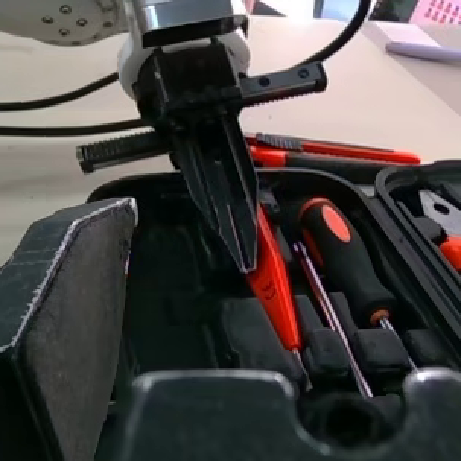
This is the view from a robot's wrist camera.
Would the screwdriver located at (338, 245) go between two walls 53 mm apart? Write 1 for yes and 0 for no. 1
